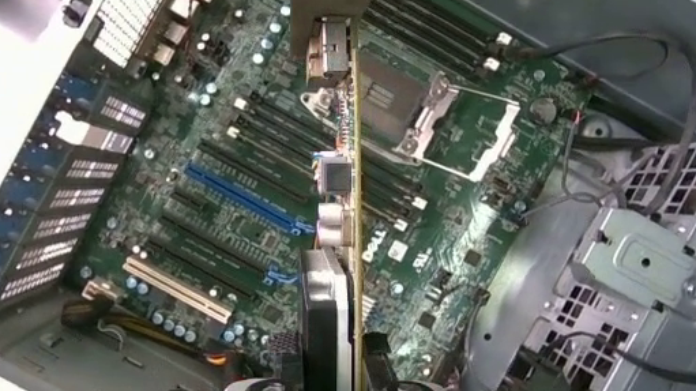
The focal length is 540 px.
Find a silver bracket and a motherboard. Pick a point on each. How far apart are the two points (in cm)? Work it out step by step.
Silver bracket: pixel (629, 255), depth ≈ 33.0 cm
Motherboard: pixel (206, 221), depth ≈ 40.1 cm
Offset in the image plane ≈ 27.5 cm
Depth offset = 40.1 − 33.0 = 7.1 cm
Total distance = √(offset in the image plane² + depth offset²) = √(27.5² + 7.1²) = 28.4 cm
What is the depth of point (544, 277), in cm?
42.5
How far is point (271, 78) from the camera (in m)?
0.401
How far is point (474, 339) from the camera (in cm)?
42.0
